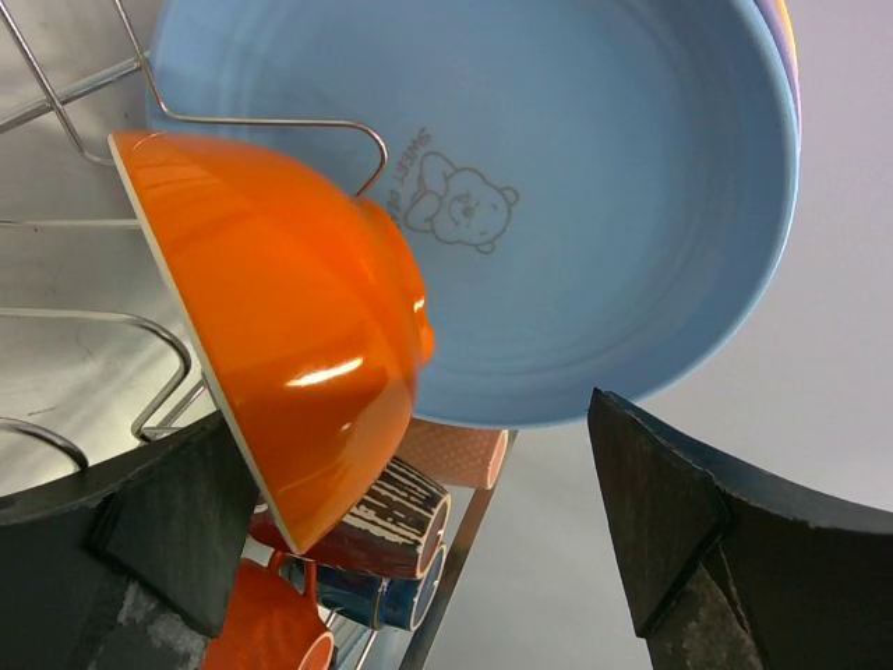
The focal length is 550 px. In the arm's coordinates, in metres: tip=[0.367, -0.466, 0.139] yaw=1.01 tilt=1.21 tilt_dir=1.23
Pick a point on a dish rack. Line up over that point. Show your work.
Dish rack: at (175, 405)
Going straight down, the gripper lands at: (91, 331)
Offset right in the image ≈ 0.018 m
Offset up in the image ≈ -0.050 m
Image right, in the arm's axes = (cos(yaw), sin(yaw)) = (cos(1.01), sin(1.01)) = (0.532, 0.847)
Image up, in the arm's axes = (-sin(yaw), cos(yaw)) = (-0.847, 0.532)
Move = offset right × image right + offset up × image up = 0.018 × (0.532, 0.847) + (-0.050) × (-0.847, 0.532) = (0.052, -0.011) m
New position = tip + move = (0.367, -0.466) + (0.052, -0.011) = (0.419, -0.477) m
Distance to move = √(0.052² + (-0.011)²) = 0.053 m
Lined up before moving (within 0.02 m)? 0.053 ≥ 0.02, so no
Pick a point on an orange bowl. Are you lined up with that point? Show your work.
Orange bowl: at (293, 275)
Going straight down, the gripper lands at: (91, 331)
Offset right in the image ≈ -0.018 m (measured in the arm's xy plane; from this camera angle, the point appears right of the landing spot)
Offset up in the image ≈ 0.053 m
Image right, in the arm's axes = (cos(yaw), sin(yaw)) = (cos(1.01), sin(1.01)) = (0.532, 0.847)
Image up, in the arm's axes = (-sin(yaw), cos(yaw)) = (-0.847, 0.532)
Move = offset right × image right + offset up × image up = -0.018 × (0.532, 0.847) + 0.053 × (-0.847, 0.532) = (-0.054, 0.013) m
New position = tip + move = (0.367, -0.466) + (-0.054, 0.013) = (0.313, -0.453) m
Distance to move = √((-0.054)² + 0.013²) = 0.056 m
Lined up (within 0.02 m)? 0.056 ≥ 0.02, so no
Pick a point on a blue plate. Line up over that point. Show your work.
Blue plate: at (588, 187)
Going straight down, the gripper lands at: (91, 331)
Offset right in the image ≈ 0.078 m
Offset up in the image ≈ 0.044 m
Image right, in the arm's axes = (cos(yaw), sin(yaw)) = (cos(1.01), sin(1.01)) = (0.532, 0.847)
Image up, in the arm's axes = (-sin(yaw), cos(yaw)) = (-0.847, 0.532)
Move = offset right × image right + offset up × image up = 0.078 × (0.532, 0.847) + 0.044 × (-0.847, 0.532) = (0.004, 0.089) m
New position = tip + move = (0.367, -0.466) + (0.004, 0.089) = (0.371, -0.377) m
Distance to move = √(0.004² + 0.089²) = 0.089 m
Lined up before moving (within 0.02 m)? 0.089 ≥ 0.02, so no
